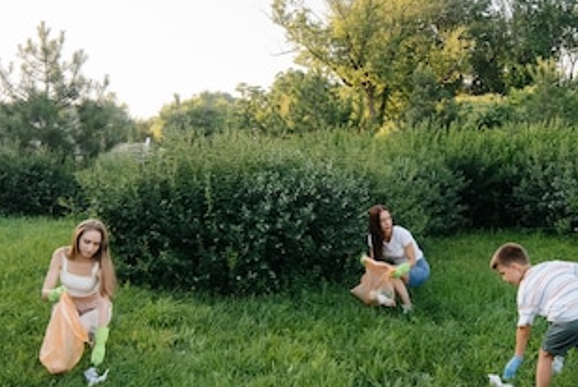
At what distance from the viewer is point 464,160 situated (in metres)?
14.3

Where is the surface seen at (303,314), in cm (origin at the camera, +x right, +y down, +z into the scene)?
(14, 122, 657)

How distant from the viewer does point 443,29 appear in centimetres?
4656

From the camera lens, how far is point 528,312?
4455 millimetres

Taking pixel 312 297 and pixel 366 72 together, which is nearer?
pixel 312 297

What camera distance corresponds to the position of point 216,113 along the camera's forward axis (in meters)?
67.9

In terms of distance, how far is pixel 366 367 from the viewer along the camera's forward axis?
506 cm

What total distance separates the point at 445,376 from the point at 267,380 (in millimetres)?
1330

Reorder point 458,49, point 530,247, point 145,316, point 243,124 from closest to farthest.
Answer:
1. point 145,316
2. point 530,247
3. point 243,124
4. point 458,49

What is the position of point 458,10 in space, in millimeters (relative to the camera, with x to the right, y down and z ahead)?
(12525, -13553, 47332)

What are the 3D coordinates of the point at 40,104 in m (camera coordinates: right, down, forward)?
(-6.97, -2.50, 17.62)

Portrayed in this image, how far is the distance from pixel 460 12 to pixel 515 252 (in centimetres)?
4606

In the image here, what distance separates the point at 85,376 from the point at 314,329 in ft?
7.05

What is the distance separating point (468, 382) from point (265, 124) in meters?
22.9

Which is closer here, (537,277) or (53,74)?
(537,277)

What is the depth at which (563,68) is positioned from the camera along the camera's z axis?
47460mm

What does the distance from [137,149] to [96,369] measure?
4691mm

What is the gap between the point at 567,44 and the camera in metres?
47.9

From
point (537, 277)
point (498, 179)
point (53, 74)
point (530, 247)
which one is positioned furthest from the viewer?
point (53, 74)

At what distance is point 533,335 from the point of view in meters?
6.05

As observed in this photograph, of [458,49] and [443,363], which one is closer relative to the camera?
[443,363]

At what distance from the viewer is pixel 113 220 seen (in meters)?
8.02

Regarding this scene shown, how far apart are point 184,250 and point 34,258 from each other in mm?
2499
